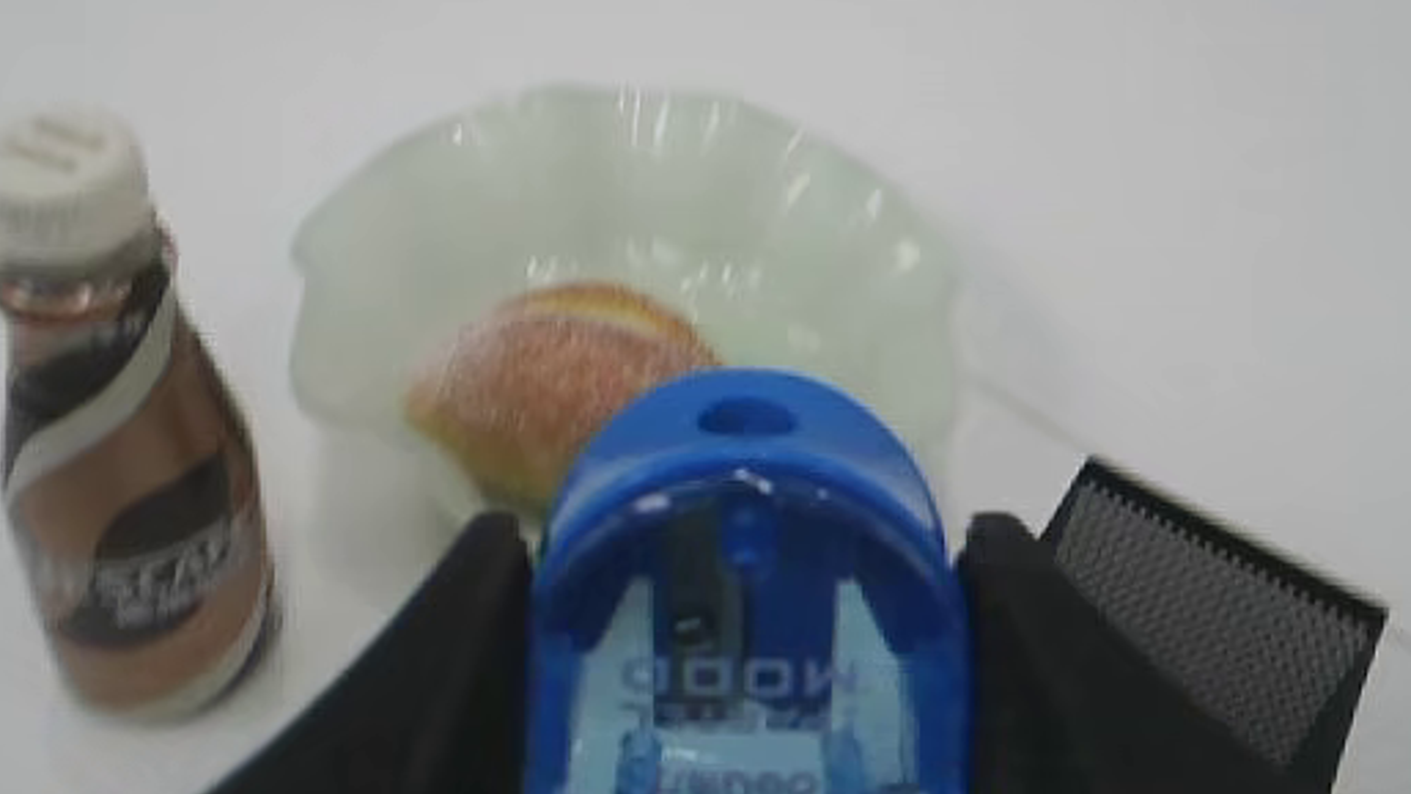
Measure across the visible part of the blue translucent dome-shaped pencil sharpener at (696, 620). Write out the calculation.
True span ~ 3.3 cm
Opposite edges: (532, 614), (963, 631)
Span in the image = sqrt((963 - 532)**2 + (631 - 614)**2) = 431 px
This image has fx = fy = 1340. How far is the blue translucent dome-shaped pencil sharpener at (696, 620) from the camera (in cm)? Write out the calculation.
Distance = focal length * true span / span in the image = 1340 * 3.3 / 431 = 10.3 cm
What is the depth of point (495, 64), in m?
0.631
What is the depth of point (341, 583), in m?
0.407
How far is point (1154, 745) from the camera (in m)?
0.080
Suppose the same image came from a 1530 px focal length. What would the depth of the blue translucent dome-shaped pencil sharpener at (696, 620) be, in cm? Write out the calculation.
Distance = focal length * true span / span in the image = 1530 * 3.3 / 431 = 11.7 cm
